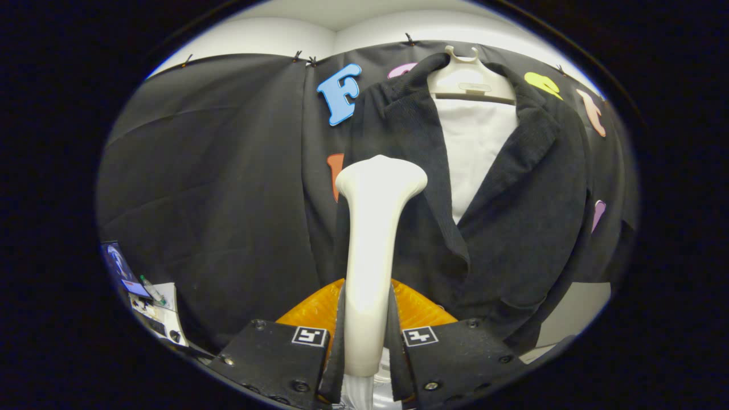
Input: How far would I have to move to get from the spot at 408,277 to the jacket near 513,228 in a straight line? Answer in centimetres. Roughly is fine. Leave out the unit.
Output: 17
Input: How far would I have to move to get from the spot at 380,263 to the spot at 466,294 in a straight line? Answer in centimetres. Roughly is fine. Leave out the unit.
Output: 19
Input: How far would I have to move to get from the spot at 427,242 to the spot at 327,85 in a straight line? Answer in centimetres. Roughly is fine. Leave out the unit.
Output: 99
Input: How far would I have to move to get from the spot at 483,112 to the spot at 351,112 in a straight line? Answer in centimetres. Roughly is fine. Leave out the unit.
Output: 69
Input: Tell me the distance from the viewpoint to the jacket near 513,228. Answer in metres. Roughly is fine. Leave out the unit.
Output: 0.17
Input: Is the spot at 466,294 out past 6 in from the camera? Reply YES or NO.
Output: YES
